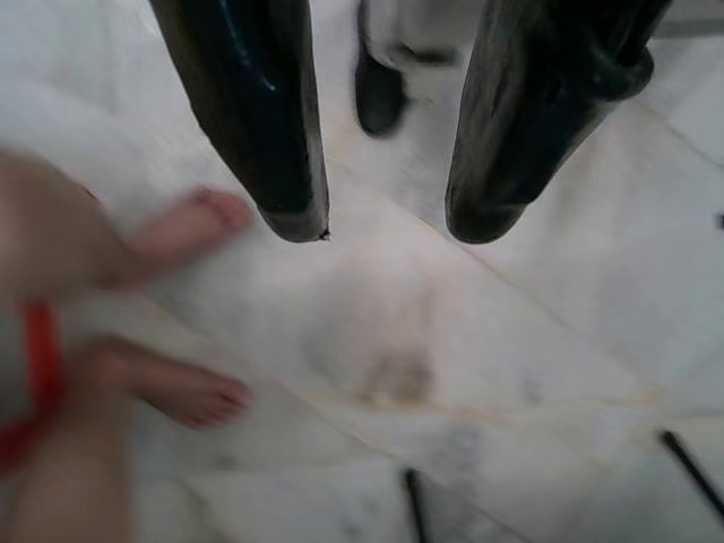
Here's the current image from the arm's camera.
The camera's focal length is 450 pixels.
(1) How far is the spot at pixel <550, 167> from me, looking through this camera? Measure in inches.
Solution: 3 inches
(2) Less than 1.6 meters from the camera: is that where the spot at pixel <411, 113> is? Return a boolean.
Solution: true
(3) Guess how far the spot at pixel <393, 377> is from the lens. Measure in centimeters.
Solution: 67 centimeters
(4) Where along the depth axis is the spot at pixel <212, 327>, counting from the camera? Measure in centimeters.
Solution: 65 centimeters
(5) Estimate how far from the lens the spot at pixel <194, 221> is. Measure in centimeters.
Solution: 59 centimeters
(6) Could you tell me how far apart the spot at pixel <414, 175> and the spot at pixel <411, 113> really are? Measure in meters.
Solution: 0.09 meters
